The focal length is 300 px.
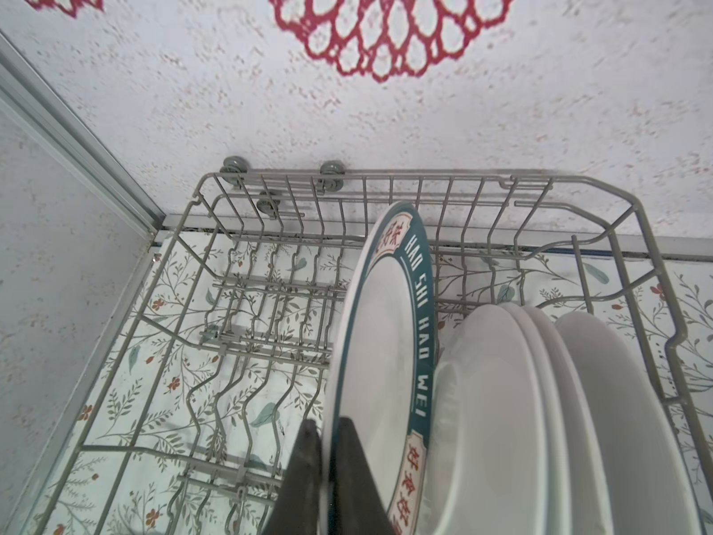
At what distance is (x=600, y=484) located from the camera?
0.12 meters

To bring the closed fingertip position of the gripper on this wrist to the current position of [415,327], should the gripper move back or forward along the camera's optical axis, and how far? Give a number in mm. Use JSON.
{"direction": "forward", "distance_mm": 87}

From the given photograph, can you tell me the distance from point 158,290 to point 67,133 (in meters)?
0.20

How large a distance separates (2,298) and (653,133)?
0.67m

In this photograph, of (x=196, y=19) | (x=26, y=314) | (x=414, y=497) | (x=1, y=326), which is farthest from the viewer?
(x=26, y=314)

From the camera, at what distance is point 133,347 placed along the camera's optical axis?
0.35 metres

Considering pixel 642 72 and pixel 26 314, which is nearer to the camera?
pixel 642 72

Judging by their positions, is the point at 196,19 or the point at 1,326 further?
the point at 1,326

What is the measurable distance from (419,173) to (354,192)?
0.08 metres

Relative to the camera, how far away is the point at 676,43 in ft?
0.78

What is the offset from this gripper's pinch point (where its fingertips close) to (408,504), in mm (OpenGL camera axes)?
(36, -68, -70)

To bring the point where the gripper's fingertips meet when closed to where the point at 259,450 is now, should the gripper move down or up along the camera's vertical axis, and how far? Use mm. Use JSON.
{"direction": "down", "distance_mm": 118}

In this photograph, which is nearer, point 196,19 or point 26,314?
point 196,19

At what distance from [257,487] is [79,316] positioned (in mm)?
332

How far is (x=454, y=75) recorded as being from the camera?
263 millimetres

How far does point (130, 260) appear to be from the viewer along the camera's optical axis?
451 mm

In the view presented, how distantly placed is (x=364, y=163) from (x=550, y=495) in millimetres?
308

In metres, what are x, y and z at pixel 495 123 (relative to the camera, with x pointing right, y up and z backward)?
(0.131, 0.129, -0.297)

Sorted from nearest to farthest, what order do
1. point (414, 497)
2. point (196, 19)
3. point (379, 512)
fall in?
point (379, 512), point (414, 497), point (196, 19)

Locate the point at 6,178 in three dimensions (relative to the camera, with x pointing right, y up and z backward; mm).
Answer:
(-380, 91, -290)

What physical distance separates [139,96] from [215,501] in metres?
0.39

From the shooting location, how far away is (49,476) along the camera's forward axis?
0.30 meters

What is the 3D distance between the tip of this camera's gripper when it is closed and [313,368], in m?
0.24

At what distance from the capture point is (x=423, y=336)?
188mm

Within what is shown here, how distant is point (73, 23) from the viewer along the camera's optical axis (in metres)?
0.24

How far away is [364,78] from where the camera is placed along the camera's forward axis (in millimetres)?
270

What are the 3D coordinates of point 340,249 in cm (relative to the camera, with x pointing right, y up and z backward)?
(-2.4, 2.2, -38.7)
